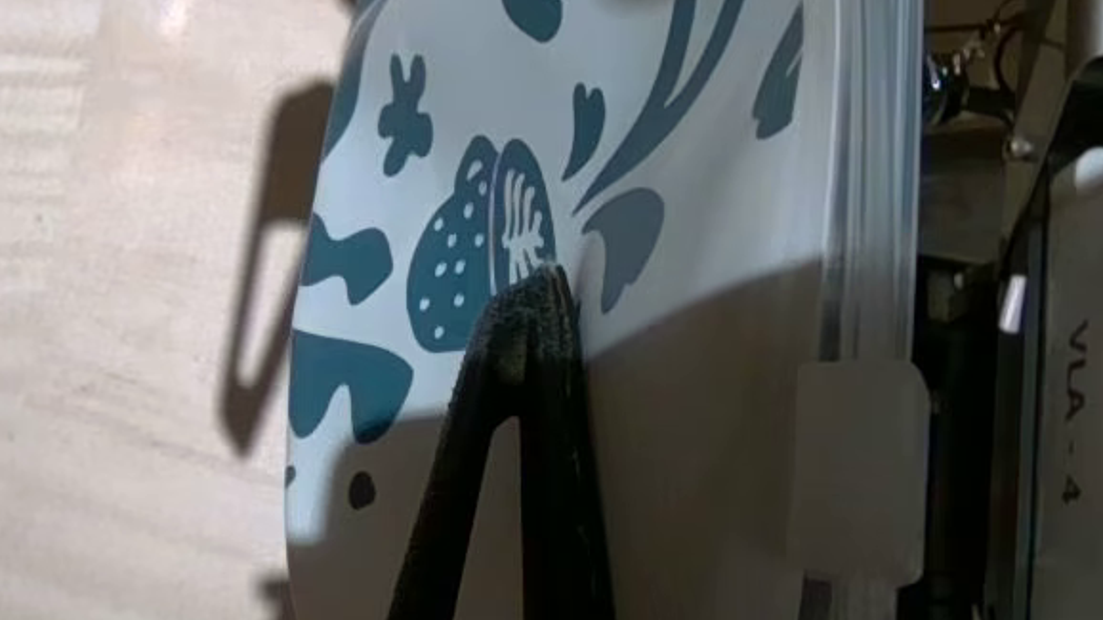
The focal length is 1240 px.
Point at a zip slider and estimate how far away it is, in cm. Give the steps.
Location: (861, 475)
Opposite edges: (852, 580), (865, 361)
Apparent span = sqrt((865 - 852)**2 + (580 - 361)**2) = 219 px
Real span ~ 1.3 cm
Depth = focal length * real span / apparent span = 1240 * 1.3 / 219 = 7.4 cm
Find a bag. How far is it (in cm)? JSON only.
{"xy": [581, 37], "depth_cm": 12.1}
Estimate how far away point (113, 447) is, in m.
0.259
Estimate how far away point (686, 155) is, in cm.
9.4
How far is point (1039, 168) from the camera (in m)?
0.456
